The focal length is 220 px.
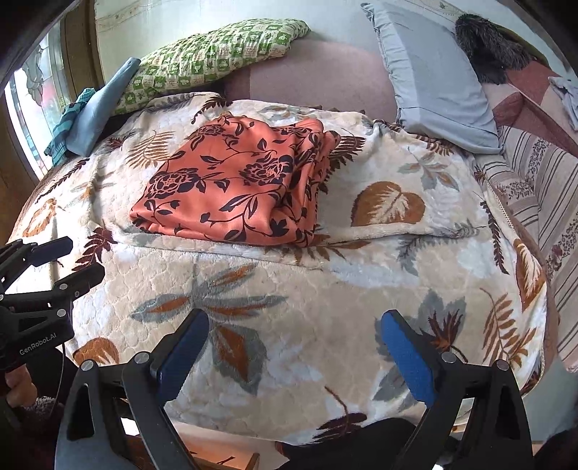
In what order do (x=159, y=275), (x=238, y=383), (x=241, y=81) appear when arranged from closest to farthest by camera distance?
1. (x=238, y=383)
2. (x=159, y=275)
3. (x=241, y=81)

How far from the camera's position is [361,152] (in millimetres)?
400

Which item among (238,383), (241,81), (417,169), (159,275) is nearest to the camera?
(238,383)

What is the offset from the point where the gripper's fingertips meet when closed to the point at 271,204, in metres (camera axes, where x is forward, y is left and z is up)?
(0.078, 0.022, 0.077)

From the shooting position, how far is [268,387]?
17.7 centimetres

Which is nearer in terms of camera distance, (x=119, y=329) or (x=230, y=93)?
(x=119, y=329)

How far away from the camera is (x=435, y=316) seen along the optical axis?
0.739ft

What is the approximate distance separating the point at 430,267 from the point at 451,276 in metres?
0.041

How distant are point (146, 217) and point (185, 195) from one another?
0.194 ft

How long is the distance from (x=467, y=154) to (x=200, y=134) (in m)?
0.683

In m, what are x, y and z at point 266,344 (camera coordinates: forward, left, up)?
(0.197, 0.025, -0.093)

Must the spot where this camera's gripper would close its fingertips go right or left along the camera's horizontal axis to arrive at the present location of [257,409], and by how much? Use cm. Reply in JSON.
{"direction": "left", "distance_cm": 3.4}

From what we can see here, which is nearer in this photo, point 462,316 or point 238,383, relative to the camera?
point 238,383

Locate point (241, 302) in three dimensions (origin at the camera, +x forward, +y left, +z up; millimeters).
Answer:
(216, 52, -56)

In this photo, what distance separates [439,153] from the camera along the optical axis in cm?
44.2

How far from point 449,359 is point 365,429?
184 millimetres

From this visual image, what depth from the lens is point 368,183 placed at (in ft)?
1.183

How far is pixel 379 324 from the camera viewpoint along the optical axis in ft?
0.714

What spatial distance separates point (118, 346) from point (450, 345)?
0.387 metres

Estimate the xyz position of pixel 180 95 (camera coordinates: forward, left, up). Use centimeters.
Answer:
(45.8, 31.4, 42.5)

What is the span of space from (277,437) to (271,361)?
0.269 ft

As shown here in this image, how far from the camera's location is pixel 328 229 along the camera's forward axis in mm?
277

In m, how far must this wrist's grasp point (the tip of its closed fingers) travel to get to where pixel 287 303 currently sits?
0.094

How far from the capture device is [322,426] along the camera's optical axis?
16.3cm

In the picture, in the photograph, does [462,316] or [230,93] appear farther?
[230,93]

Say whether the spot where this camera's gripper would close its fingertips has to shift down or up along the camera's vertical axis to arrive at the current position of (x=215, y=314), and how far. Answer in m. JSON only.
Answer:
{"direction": "down", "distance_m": 0.030}

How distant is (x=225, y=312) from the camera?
0.683 feet
